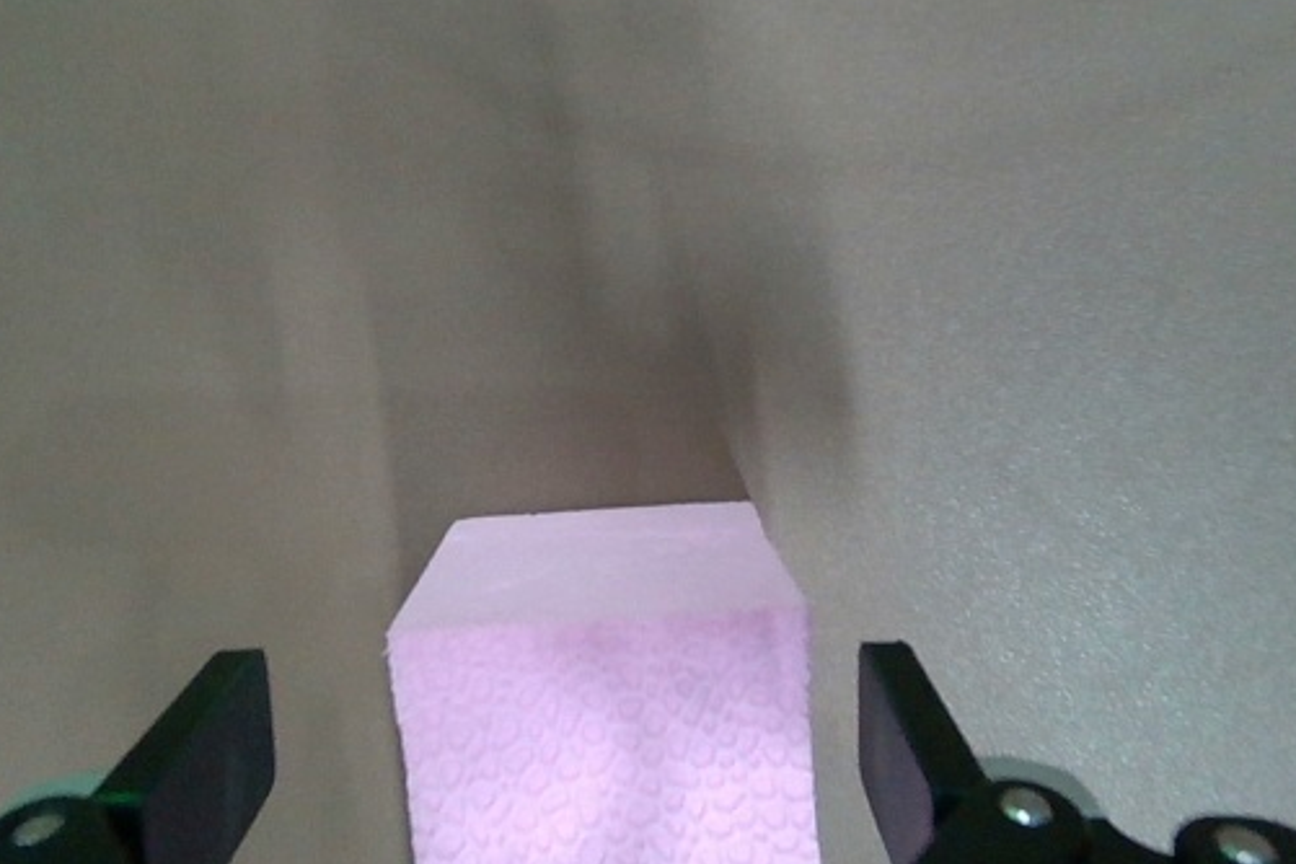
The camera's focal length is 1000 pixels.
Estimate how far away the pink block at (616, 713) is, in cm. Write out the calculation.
Physical span ~ 5.7 cm
Endpoints: (400, 726), (806, 703)
Apparent span = sqrt((806 - 400)**2 + (726 - 703)**2) = 407 px
Depth = focal length * physical span / apparent span = 1000 * 5.7 / 407 = 14.0 cm
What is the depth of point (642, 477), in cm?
20.4
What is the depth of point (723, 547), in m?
0.170
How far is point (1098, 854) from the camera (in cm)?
9.9
